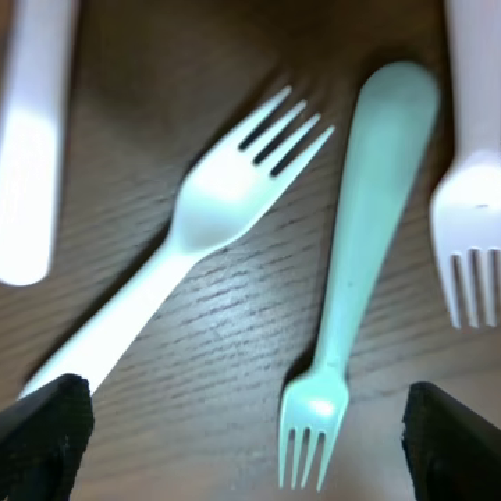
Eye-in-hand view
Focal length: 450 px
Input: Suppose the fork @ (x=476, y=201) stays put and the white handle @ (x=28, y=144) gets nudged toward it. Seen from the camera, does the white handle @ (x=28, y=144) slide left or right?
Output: right
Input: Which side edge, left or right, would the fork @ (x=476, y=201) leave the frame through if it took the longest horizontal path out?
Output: left
